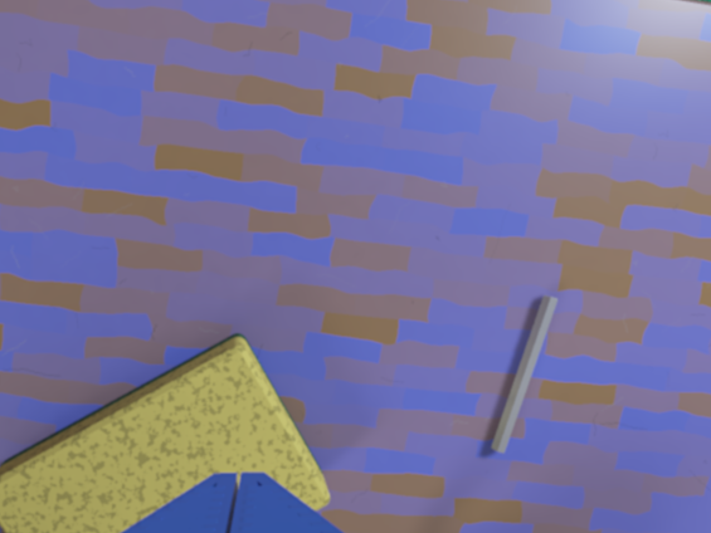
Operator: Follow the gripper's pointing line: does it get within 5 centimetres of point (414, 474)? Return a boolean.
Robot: False
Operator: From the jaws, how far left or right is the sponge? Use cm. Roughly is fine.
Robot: 4 centimetres left.
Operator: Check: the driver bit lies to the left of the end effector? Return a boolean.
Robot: False
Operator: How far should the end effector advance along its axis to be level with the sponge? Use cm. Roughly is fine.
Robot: 9 centimetres.
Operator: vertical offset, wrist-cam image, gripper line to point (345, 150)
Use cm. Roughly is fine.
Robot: 7 centimetres up.
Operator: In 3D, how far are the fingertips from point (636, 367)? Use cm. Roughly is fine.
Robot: 22 centimetres.
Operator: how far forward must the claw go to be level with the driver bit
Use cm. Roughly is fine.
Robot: 13 centimetres.
